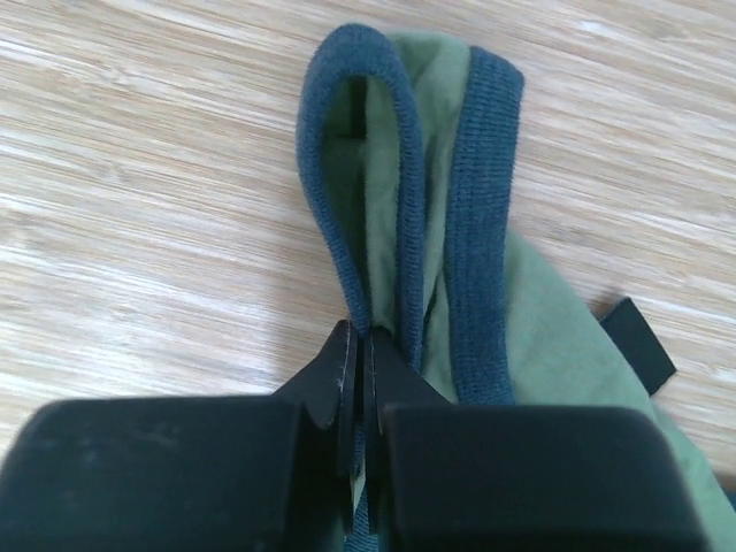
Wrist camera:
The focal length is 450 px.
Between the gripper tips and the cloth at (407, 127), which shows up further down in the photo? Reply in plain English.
In the photo, the gripper tips appear further down.

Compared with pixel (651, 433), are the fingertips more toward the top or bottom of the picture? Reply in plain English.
The fingertips are nearer the top of the picture than pixel (651, 433).

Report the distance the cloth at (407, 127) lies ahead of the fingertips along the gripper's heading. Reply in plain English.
Something like 2.7 cm.

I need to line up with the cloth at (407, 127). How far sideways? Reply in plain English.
About 1.3 cm to the right, I think.

